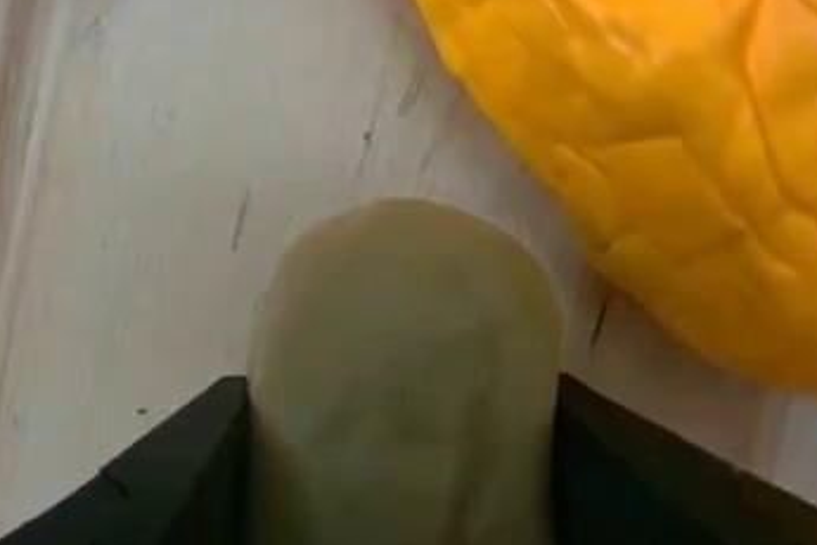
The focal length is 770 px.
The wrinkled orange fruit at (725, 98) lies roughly 6cm from the fingertips.
